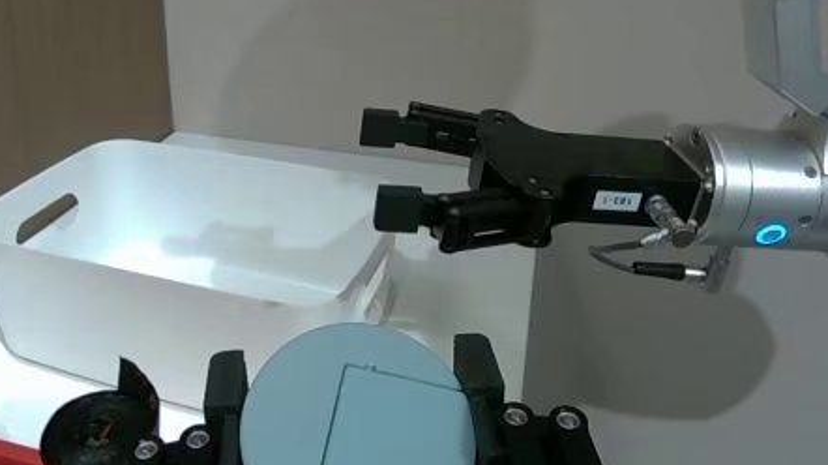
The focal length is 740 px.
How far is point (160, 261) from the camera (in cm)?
69.7
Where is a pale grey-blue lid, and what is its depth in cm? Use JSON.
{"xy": [356, 432], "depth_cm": 15.6}
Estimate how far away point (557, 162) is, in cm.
32.8
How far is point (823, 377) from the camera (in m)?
0.89
